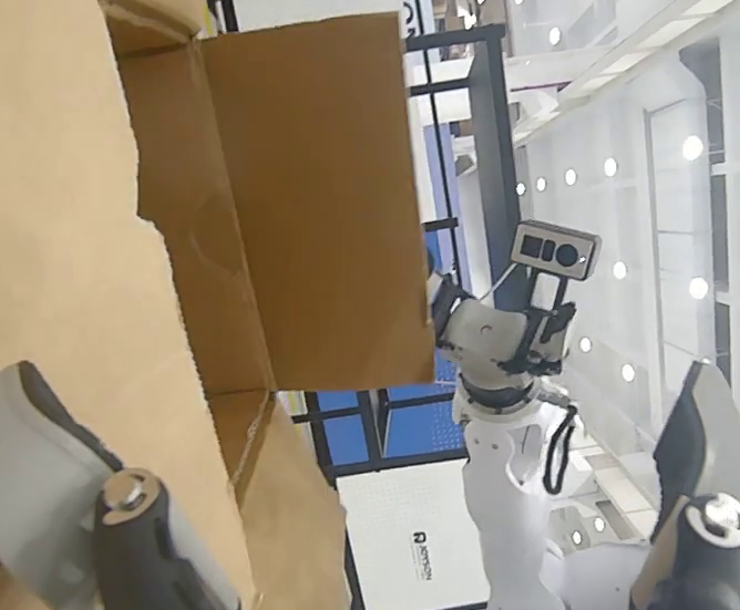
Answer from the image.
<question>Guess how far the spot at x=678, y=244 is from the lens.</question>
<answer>The depth is 529 centimeters.</answer>
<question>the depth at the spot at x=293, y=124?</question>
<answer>The spot at x=293, y=124 sits about 33 centimeters away.</answer>
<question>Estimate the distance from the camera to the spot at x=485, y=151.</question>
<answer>Estimated at 106 centimeters.</answer>
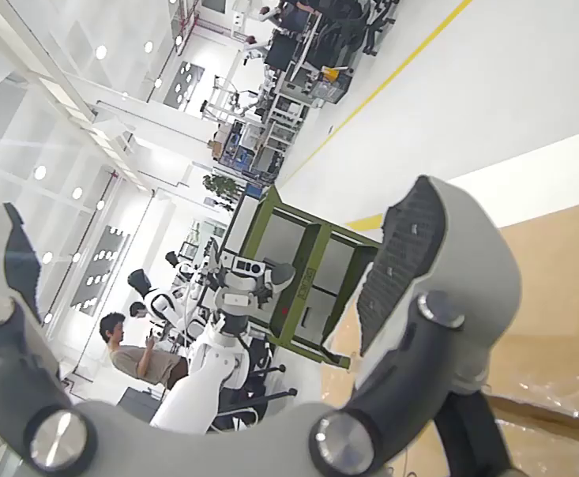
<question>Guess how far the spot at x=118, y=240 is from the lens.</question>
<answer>The depth is 650 centimeters.</answer>
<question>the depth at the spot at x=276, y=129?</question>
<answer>The spot at x=276, y=129 sits about 609 centimeters away.</answer>
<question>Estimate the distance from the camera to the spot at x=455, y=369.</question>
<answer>Estimated at 8 centimeters.</answer>
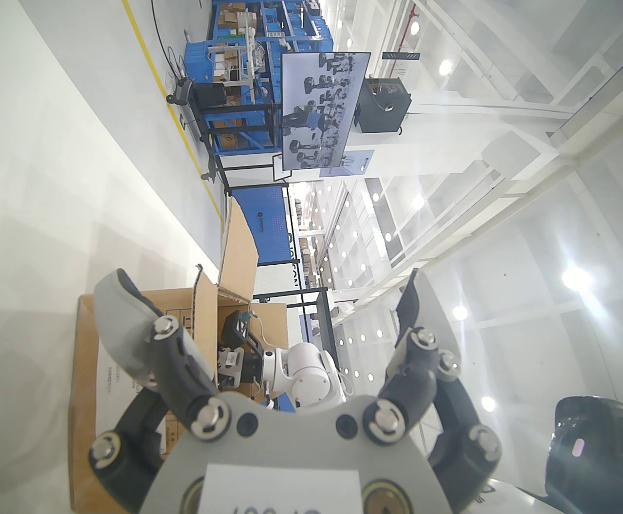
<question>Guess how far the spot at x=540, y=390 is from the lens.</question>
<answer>The depth is 384 centimeters.</answer>
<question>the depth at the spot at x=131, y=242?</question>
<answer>The spot at x=131, y=242 sits about 35 centimeters away.</answer>
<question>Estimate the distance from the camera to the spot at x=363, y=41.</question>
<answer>Estimated at 386 centimeters.</answer>
